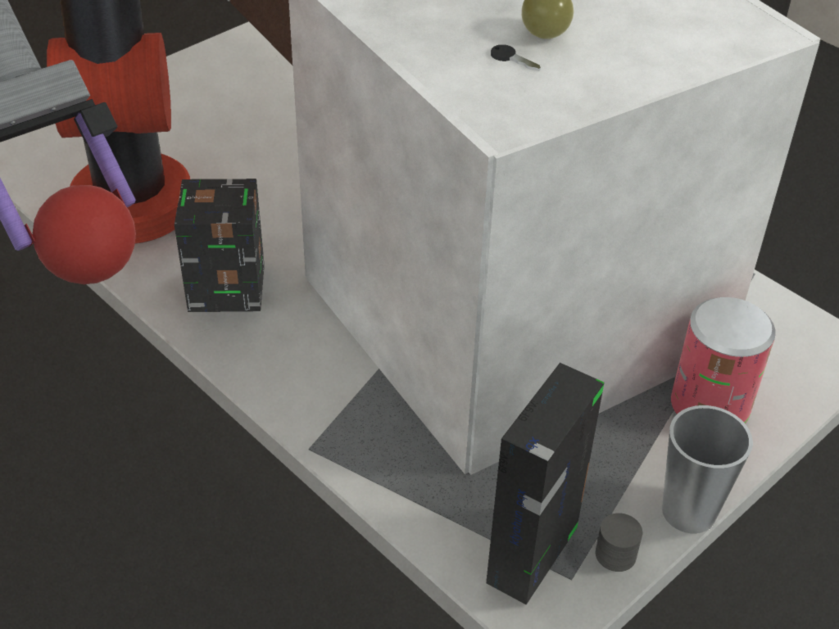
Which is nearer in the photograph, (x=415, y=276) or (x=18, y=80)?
(x=18, y=80)

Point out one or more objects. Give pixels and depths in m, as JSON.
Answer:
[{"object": "key", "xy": [510, 55], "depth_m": 0.905}, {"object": "cup", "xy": [696, 480], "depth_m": 0.953}]

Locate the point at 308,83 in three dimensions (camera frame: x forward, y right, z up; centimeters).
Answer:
(104.3, -9.8, 20.3)

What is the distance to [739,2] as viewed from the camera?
978 mm

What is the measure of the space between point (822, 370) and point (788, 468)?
0.119 m

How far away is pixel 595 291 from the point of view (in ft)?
3.210

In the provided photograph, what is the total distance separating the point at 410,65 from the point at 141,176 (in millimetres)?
452

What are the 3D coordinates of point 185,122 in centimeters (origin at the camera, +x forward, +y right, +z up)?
(143.5, -28.3, 23.2)

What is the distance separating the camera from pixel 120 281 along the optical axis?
122.6 centimetres

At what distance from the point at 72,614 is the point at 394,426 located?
3.550 ft

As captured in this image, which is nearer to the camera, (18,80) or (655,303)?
(18,80)

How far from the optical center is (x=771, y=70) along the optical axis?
3.026 feet

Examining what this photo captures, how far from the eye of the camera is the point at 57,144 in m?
1.397

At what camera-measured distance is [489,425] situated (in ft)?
3.337

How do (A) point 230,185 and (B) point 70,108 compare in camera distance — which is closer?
(B) point 70,108

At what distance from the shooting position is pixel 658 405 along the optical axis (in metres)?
1.116

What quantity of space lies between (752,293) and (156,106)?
63.5cm

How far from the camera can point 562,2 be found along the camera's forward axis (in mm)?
902
